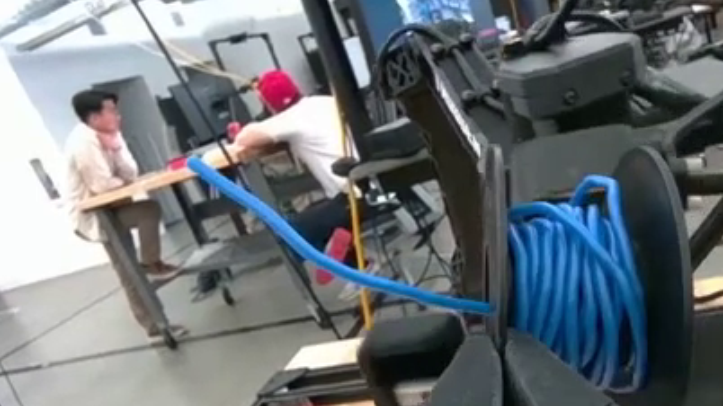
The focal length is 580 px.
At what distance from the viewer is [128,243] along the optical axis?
3.640m

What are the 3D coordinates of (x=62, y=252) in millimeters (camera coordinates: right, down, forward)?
(-2759, 484, 5874)

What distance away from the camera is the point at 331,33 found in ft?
3.619

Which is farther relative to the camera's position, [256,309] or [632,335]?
[256,309]

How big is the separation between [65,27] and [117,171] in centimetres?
276.6

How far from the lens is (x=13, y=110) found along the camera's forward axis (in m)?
5.634

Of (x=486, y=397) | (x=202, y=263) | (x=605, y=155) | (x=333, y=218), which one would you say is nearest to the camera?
(x=486, y=397)

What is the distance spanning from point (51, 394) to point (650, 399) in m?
4.238

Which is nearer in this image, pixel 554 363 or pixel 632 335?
pixel 554 363

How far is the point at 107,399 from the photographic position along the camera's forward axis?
3.355 metres

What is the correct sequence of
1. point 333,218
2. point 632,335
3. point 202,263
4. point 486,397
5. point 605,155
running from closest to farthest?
1. point 486,397
2. point 632,335
3. point 605,155
4. point 333,218
5. point 202,263

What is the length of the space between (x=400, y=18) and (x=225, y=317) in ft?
10.864

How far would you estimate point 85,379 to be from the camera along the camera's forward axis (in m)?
3.768

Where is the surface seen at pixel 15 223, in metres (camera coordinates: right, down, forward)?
(-3.079, 0.211, 5.750)

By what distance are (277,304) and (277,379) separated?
303.1cm

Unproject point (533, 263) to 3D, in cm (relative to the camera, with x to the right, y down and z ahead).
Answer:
(4.0, 1.4, 13.2)

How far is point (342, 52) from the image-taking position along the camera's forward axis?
1.114 m

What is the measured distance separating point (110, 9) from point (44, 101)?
99.5 cm

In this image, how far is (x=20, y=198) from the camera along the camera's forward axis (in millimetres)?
5746

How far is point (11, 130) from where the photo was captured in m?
5.645

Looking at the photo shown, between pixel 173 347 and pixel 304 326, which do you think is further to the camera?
pixel 173 347

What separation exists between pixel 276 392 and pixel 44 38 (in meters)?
5.625

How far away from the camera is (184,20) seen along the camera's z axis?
18.006 feet
